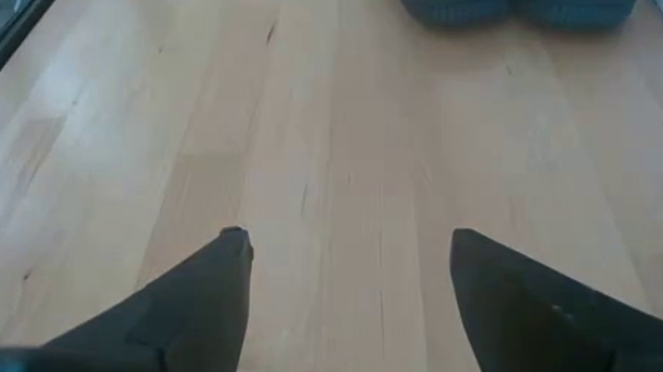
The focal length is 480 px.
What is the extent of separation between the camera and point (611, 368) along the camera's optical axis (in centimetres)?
6.1

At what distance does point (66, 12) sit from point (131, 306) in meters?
0.475

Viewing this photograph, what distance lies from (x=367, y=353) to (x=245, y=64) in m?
0.231

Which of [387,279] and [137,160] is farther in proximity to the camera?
[137,160]

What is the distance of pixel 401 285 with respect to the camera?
0.742ft

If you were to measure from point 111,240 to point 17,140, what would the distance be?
0.439 ft

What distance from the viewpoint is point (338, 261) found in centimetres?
23.8

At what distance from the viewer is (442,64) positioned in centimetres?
32.5

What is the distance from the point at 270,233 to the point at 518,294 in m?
0.183

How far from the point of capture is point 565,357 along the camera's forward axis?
2.75 inches

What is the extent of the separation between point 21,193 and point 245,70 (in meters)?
0.168

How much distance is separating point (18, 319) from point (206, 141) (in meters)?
0.141

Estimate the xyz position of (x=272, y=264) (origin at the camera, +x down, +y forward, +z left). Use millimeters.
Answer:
(39, 241, 30)

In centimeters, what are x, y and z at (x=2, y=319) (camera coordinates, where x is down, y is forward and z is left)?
(6.8, 23.8, 16.7)

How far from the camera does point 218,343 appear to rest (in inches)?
2.90

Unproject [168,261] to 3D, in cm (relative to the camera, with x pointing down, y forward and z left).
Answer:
(3.9, 24.9, 8.5)

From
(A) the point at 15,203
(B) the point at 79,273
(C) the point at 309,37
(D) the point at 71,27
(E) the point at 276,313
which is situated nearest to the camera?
(E) the point at 276,313

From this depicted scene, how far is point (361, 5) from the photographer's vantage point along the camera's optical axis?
1.268 ft

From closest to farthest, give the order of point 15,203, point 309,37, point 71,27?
1. point 15,203
2. point 309,37
3. point 71,27

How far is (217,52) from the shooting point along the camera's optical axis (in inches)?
14.49

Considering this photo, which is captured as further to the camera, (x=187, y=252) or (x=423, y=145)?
(x=423, y=145)

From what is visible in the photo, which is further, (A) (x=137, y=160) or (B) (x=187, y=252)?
(A) (x=137, y=160)

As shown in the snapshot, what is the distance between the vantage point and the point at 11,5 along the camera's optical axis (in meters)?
2.261
